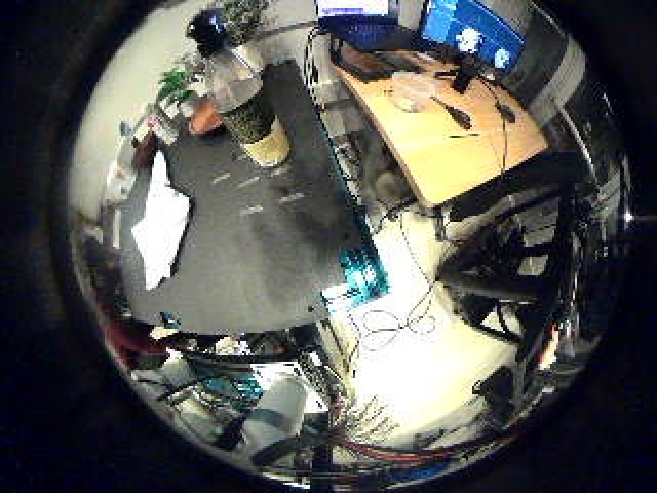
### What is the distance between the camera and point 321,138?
The depth is 12.3 inches.

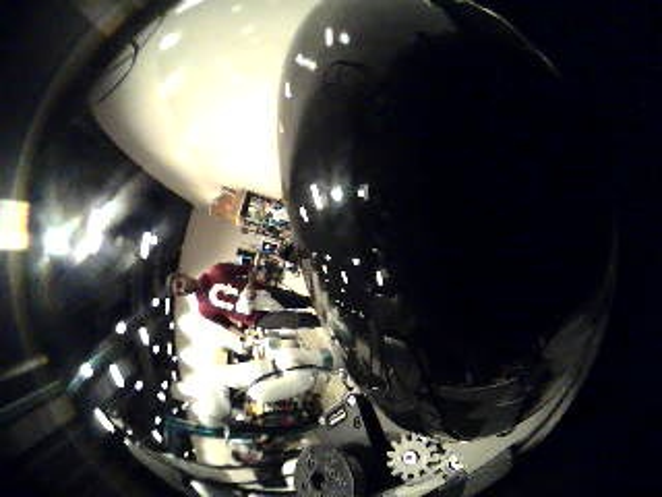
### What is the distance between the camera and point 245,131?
The depth is 37.2 inches.

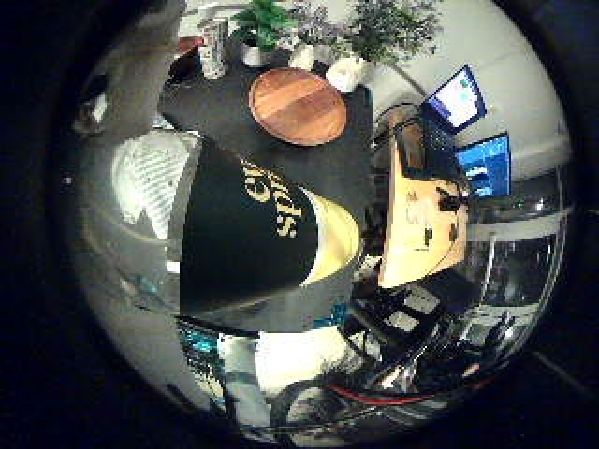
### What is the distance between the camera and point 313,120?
The depth is 12.9 inches.

